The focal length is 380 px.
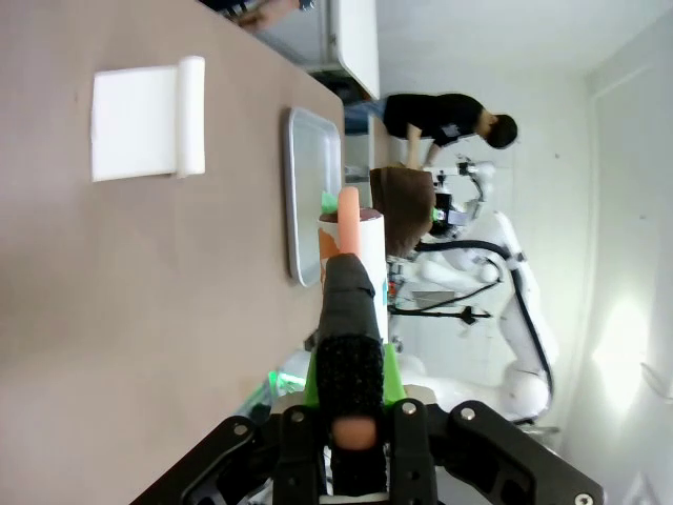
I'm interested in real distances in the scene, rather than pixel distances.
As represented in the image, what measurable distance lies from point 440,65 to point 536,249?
88.01 inches

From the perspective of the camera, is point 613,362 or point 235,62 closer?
point 235,62

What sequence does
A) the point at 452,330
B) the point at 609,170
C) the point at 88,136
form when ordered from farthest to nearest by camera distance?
1. the point at 452,330
2. the point at 609,170
3. the point at 88,136

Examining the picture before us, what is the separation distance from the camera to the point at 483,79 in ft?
11.494

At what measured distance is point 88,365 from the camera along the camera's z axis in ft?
0.982

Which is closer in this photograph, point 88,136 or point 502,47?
point 88,136

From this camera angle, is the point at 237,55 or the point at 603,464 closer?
the point at 237,55

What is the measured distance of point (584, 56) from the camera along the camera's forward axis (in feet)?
8.574

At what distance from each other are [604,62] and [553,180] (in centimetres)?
136.7

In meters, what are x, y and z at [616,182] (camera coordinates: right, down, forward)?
(2.435, -0.799, 2.716)

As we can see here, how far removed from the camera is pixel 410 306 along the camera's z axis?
2.851m

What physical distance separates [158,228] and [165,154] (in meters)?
0.110

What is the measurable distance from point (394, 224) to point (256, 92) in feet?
1.086

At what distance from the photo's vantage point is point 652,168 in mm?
2039

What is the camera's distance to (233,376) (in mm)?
564

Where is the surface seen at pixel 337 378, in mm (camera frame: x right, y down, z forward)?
(-2, 31, 109)

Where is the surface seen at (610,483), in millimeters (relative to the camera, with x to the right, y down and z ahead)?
(2176, 1725, 2202)

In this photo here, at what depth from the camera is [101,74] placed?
275 mm

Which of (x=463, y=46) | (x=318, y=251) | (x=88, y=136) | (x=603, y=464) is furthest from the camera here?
(x=463, y=46)

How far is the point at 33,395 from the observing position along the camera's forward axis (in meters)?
0.233

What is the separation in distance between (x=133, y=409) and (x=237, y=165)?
1.226ft

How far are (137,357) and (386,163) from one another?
7.810 feet

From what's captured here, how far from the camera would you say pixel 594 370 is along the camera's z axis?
10.110 feet
